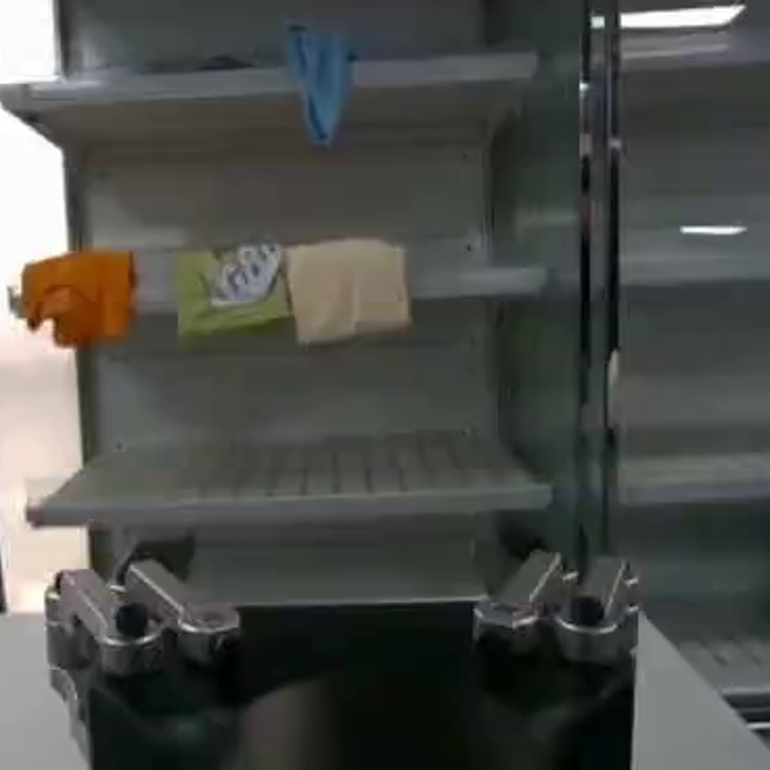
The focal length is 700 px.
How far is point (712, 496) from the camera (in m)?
1.166
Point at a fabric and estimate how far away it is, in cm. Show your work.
Location: (346, 273)
Edge pixels: (292, 296), (404, 280)
Size in the image = sqrt((404 - 292)**2 + (296 - 280)**2) = 113 px
Physical size ~ 18.3 cm
Depth = focal length * physical size / size in the image = 700 * 18.3 / 113 = 113.4 cm
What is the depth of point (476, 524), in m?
1.519
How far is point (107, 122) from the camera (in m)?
1.272
